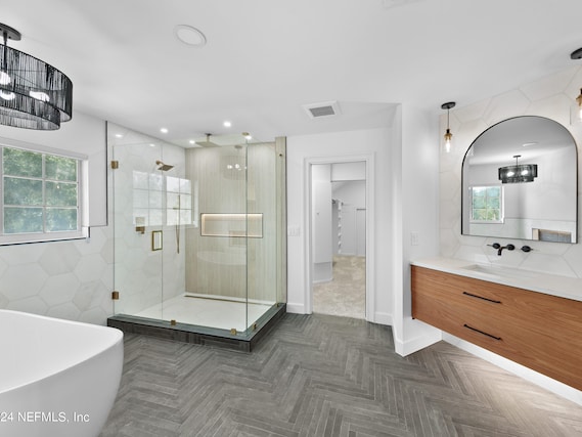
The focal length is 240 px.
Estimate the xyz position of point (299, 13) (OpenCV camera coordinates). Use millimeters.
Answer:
(51, -1115, 1328)

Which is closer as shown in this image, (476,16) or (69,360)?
(476,16)

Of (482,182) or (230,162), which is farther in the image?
(230,162)

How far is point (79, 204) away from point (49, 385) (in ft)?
7.47

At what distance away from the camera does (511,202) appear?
2.04 m

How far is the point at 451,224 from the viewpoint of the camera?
96.0 inches

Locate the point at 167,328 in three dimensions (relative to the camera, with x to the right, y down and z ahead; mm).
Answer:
(-1347, 1205, 2767)

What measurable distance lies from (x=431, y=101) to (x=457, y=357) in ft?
8.09

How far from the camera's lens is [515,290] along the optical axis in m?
1.60

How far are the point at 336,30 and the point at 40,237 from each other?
3.13m

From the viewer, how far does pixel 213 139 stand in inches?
125

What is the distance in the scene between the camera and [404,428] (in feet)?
4.94

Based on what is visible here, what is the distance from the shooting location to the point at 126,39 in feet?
5.20

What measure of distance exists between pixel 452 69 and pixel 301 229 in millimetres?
2298

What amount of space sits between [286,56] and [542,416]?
9.97ft

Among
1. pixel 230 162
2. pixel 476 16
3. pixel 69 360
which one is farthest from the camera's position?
pixel 230 162

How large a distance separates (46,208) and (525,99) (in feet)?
14.7

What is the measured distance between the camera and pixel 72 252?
266cm

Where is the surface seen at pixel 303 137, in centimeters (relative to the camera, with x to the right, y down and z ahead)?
(19, -111, 334)

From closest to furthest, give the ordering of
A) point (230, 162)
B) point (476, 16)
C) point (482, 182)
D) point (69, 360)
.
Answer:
1. point (476, 16)
2. point (69, 360)
3. point (482, 182)
4. point (230, 162)

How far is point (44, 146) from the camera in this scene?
8.06 ft

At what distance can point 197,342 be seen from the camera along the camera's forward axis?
2.62m

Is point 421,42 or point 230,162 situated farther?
point 230,162
